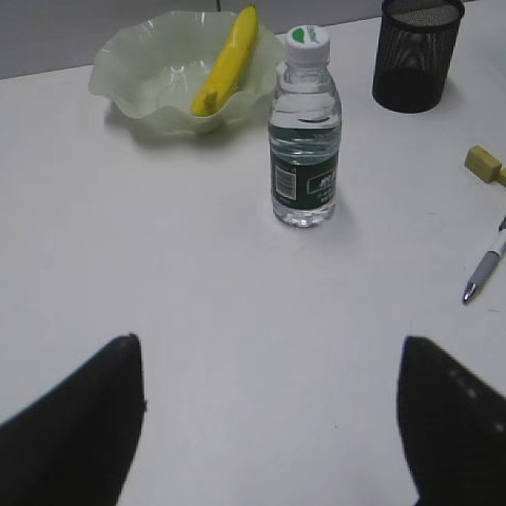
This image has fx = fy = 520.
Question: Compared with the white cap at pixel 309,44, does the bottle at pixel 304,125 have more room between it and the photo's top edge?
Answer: yes

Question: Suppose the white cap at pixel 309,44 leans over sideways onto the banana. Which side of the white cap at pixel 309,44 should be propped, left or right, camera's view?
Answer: left

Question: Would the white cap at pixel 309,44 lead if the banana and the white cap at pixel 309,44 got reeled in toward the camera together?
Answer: yes

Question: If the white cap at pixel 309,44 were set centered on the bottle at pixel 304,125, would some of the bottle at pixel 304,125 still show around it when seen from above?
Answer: yes

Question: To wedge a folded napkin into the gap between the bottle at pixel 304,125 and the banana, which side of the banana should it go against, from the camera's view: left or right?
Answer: right

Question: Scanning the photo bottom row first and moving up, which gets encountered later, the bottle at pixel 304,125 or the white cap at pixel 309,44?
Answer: the white cap

